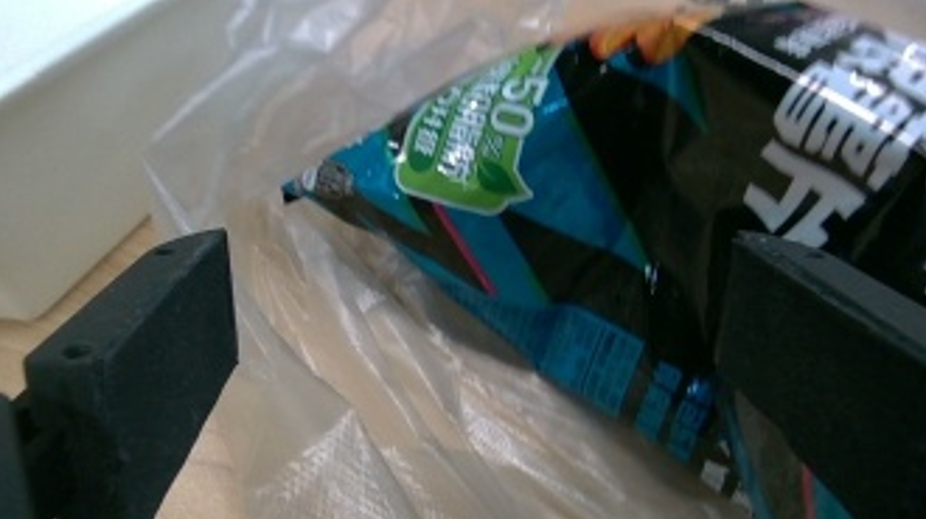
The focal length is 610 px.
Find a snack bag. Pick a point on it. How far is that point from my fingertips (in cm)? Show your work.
Where the fingertips would meet: at (470, 267), depth ≈ 11.2 cm
Snack bag: at (565, 183), depth ≈ 15.2 cm
Forward = object depth - fingertip depth = 15.2 - 11.2 = 4.0 cm
Right of the fingertips ≈ 2.7 cm
Down from the fingertips ≈ -1.8 cm
Total distance = sqrt(forward^2 + right^2 + down^2) = sqrt(4.0^2 + 2.7^2 + (-1.8)^2) = 5.2 cm
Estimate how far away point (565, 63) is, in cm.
14.6
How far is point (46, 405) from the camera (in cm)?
6.1
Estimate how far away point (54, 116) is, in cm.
13.3
